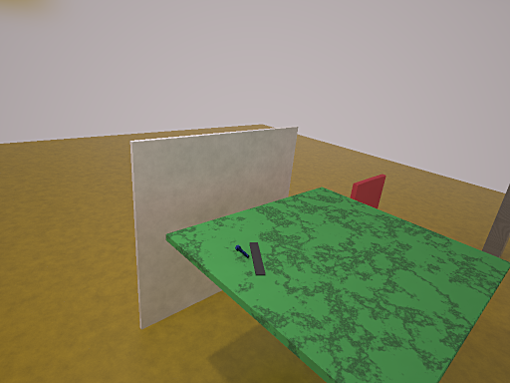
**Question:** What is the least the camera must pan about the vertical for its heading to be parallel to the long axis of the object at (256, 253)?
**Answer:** Roughly 9 degrees

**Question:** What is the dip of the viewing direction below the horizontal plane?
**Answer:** Roughly 22 degrees

